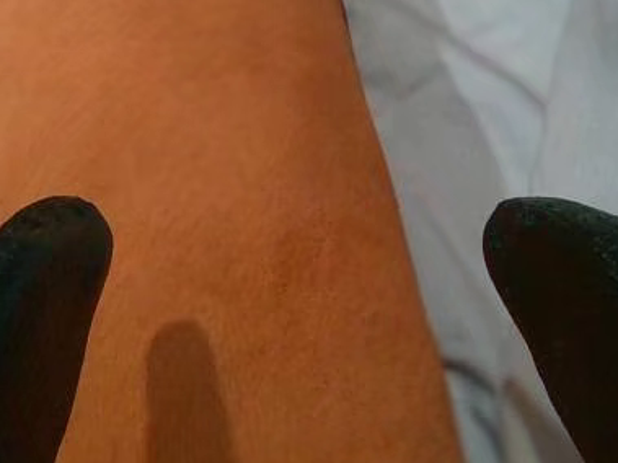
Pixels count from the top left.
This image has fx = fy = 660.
Judging from the image, how far is the pillow at (147, 150) from the spot at pixel (92, 224)? Tell me briefly.
Close to 70 mm.
Judging from the image, how far is the spot at pixel (150, 351) from the spot at pixel (196, 447)? Tell me briefly.
Close to 22 mm.
Judging from the image, how far is the spot at pixel (450, 108) from the spot at pixel (498, 31)? Tell me briefly.
Close to 32 mm.
Judging from the image, how far is the spot at pixel (613, 263) from the spot at pixel (67, 310)? Tell me briefly.
Close to 67 mm.
What's the camera depth reading for the pillow at (147, 150)? Tell me briefly.
167 mm or so.
Okay, the spot at pixel (196, 447) versus the spot at pixel (613, 263): which one's closer to the camera? Tell me briefly.
The spot at pixel (613, 263), I think.
